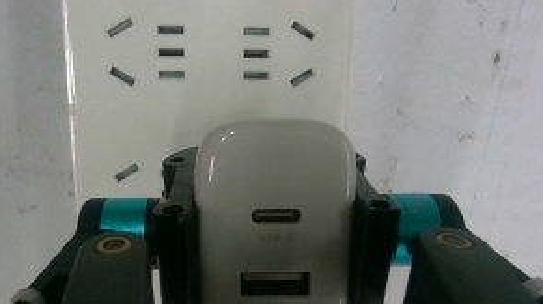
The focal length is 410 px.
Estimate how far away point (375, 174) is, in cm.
16.3
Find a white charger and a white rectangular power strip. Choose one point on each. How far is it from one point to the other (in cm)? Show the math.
White charger: at (275, 166), depth ≈ 8.6 cm
White rectangular power strip: at (202, 55), depth ≈ 12.0 cm
Gap across the image ≈ 4.0 cm
Depth gap = 12.0 − 8.6 = 3.4 cm
Total distance = √(gap across the image² + depth gap²) = √(4.0² + 3.4²) = 5.2 cm
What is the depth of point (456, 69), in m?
0.159
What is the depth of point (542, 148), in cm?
16.8
